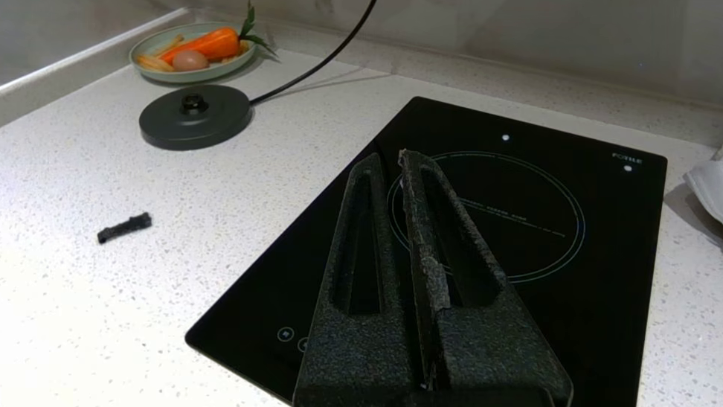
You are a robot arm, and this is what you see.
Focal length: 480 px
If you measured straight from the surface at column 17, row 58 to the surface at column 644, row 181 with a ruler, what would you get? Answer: 30.9 in.
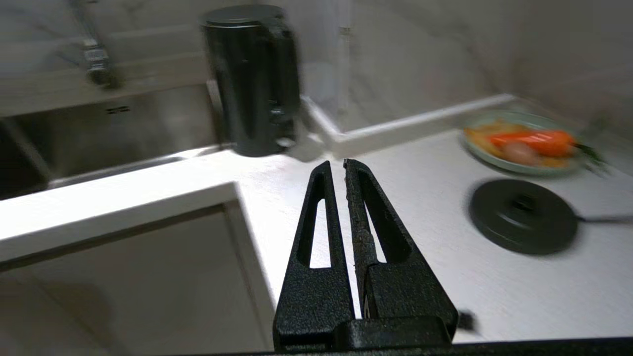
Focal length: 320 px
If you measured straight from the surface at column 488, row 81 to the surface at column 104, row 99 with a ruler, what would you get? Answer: 35.6 in.
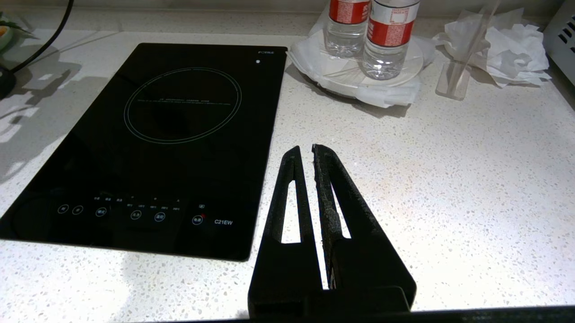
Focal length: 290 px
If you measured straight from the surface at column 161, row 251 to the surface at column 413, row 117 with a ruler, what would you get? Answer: 15.7 in.
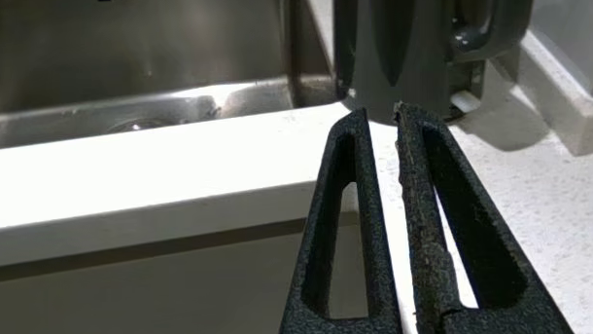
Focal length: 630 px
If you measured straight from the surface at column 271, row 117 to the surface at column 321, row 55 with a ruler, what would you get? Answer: 6.4 in.
